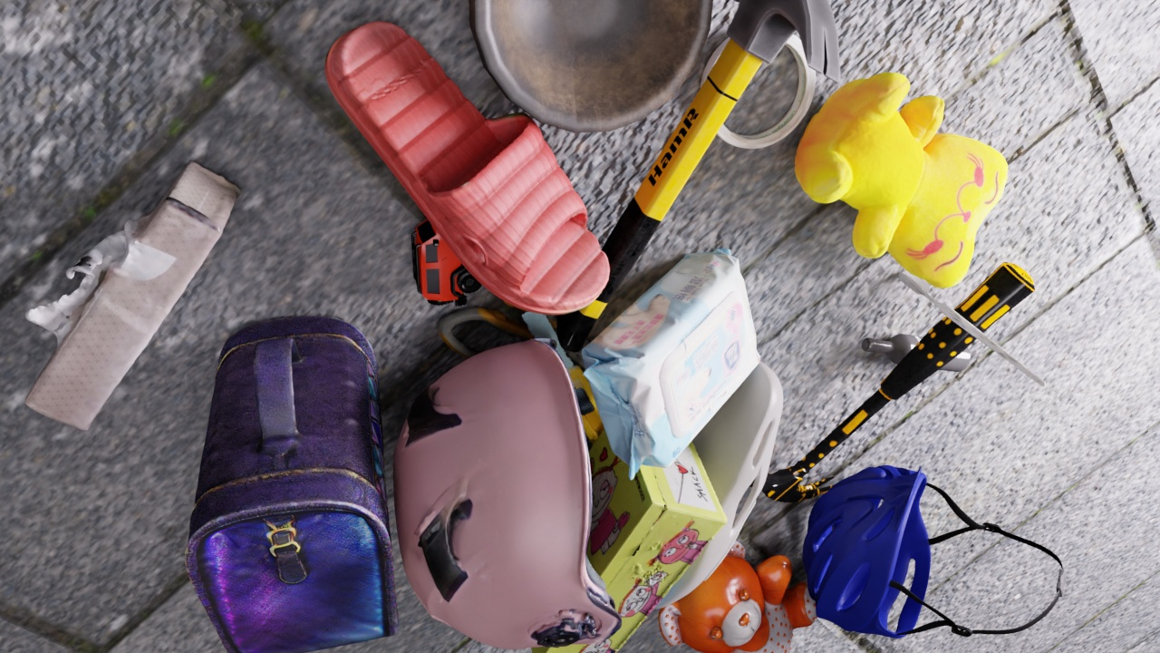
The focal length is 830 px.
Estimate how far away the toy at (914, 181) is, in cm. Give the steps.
Opposite edges: (811, 118), (982, 223)
True size: about 16.4 cm
Size in the image = sqrt((982 - 811)^2 + (223 - 118)^2) = 201 px
Depth = focal length * true size / size in the image = 830 * 16.4 / 201 = 67.7 cm
